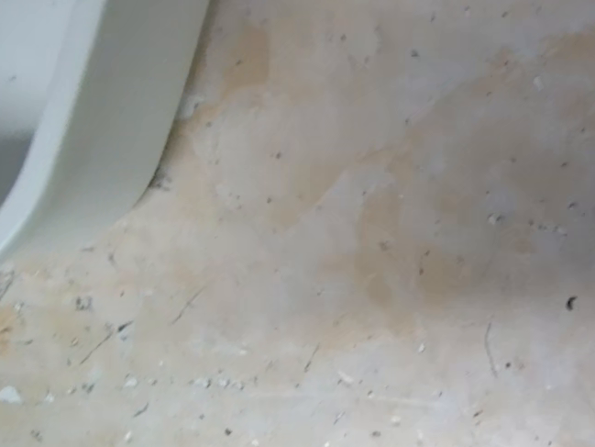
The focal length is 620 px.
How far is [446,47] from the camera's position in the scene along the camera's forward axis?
18.3 cm

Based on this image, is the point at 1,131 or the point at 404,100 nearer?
the point at 404,100

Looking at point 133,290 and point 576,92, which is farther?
point 133,290

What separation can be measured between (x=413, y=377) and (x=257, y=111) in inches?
3.53

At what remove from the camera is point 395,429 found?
18.9 cm

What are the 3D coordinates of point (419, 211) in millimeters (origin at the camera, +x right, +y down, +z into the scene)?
(38, -3, 186)

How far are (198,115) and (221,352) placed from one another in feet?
0.225

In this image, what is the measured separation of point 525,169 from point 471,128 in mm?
20

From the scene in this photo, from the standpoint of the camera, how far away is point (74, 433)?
0.217 metres

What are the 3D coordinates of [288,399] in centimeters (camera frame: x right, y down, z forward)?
(-0.1, 5.2, 19.8)

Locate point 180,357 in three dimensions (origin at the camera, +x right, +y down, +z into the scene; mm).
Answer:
(-34, 40, 207)

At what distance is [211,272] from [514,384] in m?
0.100

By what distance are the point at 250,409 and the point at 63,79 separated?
0.106m

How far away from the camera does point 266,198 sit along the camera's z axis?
0.199 meters

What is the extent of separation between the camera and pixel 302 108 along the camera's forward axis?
0.195 meters

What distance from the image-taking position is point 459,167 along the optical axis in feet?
0.598

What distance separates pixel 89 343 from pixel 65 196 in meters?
0.075

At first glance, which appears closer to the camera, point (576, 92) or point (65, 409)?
point (576, 92)

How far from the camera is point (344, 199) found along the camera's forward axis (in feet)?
0.630

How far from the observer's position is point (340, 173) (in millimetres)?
192

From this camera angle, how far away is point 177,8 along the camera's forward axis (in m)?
0.172
